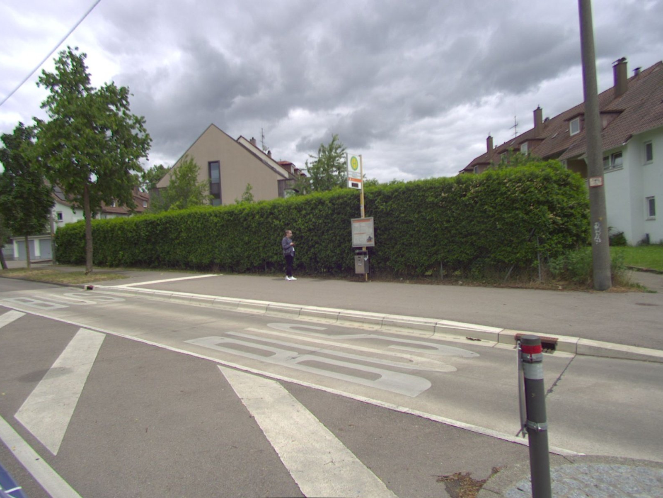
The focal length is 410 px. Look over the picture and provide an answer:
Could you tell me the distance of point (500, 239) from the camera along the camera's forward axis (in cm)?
1117

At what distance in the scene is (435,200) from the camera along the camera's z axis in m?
12.0

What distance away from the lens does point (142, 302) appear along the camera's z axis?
1137 centimetres

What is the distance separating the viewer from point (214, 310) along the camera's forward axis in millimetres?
9730

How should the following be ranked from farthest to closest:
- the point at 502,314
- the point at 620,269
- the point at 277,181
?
the point at 277,181 → the point at 620,269 → the point at 502,314

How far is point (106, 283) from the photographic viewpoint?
15982 mm

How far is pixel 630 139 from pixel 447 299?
18960 millimetres

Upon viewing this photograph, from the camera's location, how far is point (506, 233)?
1105cm

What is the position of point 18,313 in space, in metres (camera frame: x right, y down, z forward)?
(-7.36, 1.48, 9.33)

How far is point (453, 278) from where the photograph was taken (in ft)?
40.2

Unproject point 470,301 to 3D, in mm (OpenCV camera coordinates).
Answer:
(2944, 1084, 8985)

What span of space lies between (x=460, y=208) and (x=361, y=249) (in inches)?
136

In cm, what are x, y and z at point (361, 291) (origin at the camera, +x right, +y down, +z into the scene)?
(80, 110, 1108)

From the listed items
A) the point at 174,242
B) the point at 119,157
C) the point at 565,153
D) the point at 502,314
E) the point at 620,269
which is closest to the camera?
the point at 502,314

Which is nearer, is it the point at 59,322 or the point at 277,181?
the point at 59,322

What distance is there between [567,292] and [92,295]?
45.2 ft

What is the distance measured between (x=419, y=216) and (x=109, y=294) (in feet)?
34.0

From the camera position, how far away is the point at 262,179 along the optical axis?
37.4 meters

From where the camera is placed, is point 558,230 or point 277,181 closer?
point 558,230

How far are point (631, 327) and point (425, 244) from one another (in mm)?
6171

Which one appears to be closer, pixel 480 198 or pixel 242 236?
pixel 480 198

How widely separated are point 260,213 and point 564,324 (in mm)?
11916

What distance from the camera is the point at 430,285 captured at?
1214 cm
